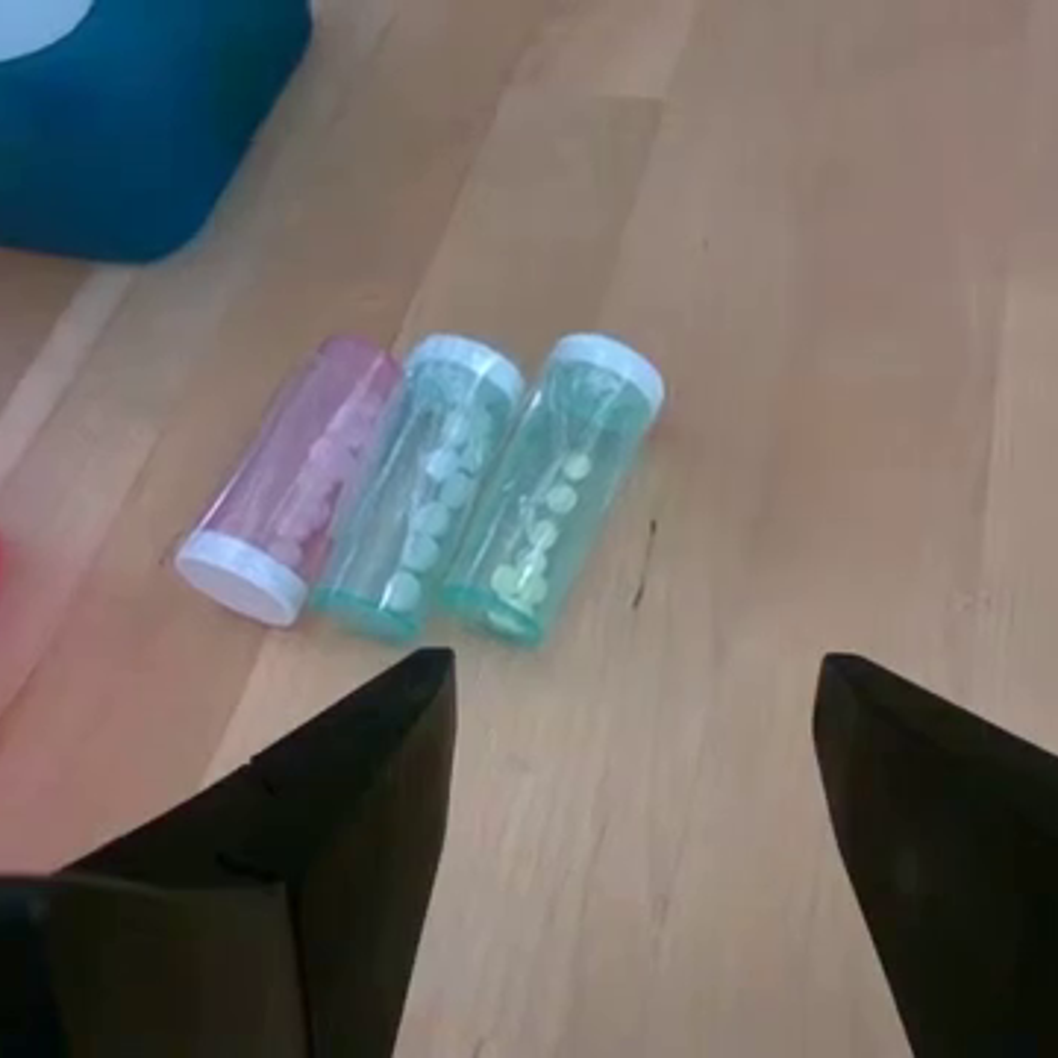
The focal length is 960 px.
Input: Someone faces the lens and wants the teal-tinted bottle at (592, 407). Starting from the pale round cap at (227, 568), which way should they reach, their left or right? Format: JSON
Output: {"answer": "left"}
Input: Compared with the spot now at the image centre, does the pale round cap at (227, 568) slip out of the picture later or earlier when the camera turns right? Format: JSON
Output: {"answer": "earlier"}
